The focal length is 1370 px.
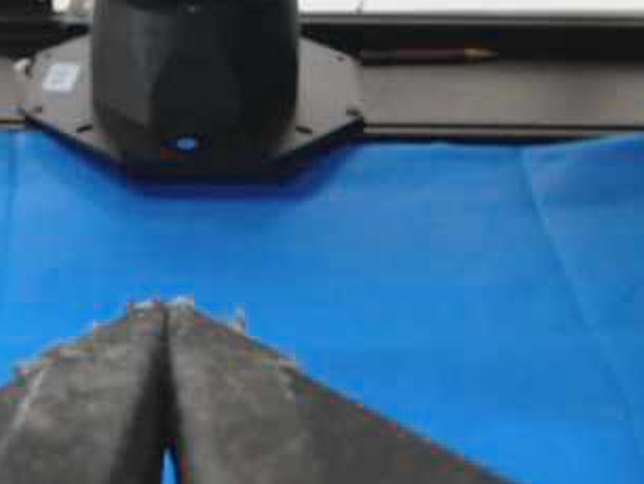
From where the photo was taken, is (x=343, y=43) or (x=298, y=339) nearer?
(x=298, y=339)

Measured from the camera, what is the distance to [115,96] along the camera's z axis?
0.761 m

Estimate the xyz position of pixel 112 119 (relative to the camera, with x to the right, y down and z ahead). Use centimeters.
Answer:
(-11.8, -7.0, 77.5)

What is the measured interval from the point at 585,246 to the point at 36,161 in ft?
1.021

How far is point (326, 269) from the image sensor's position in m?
0.711

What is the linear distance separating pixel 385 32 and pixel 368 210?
203 mm

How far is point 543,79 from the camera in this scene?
909 millimetres

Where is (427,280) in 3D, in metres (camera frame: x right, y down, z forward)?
(0.054, 0.020, 0.710)

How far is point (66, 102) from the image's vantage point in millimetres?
793

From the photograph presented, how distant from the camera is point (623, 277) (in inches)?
28.64

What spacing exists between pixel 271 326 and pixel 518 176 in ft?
0.699

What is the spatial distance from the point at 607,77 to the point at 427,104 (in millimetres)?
132

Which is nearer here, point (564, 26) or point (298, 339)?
point (298, 339)

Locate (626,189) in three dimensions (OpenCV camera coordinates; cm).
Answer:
(17.2, -3.0, 80.4)

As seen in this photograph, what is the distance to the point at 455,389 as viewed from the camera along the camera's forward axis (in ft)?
2.104

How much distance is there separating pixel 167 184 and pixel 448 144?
176 millimetres

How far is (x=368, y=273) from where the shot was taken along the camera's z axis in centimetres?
71.0

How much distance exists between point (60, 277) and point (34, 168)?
4.59 inches

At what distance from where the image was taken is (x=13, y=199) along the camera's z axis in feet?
2.466

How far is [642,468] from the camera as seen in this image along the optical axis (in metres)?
0.606
